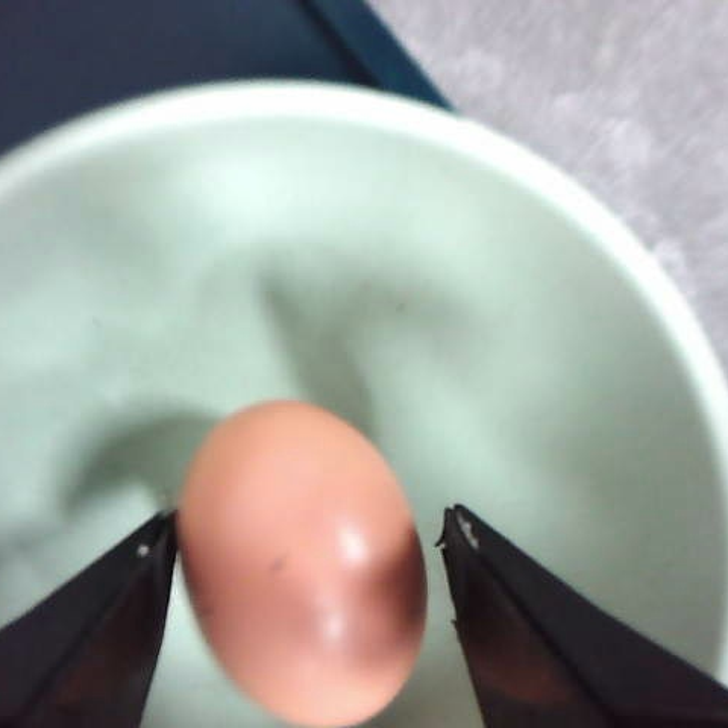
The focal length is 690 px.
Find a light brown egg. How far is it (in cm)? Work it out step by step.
Location: (304, 560)
Endpoints: (192, 596), (416, 532)
Size in the image = sqrt((416 - 192)^2 + (596 - 532)^2) = 233 px
True size ≈ 3.6 cm
Distance from the camera = focal length * true size / size in the image = 690 * 3.6 / 233 = 10.7 cm
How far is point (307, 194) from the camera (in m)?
0.108
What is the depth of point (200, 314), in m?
0.131
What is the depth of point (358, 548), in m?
0.101
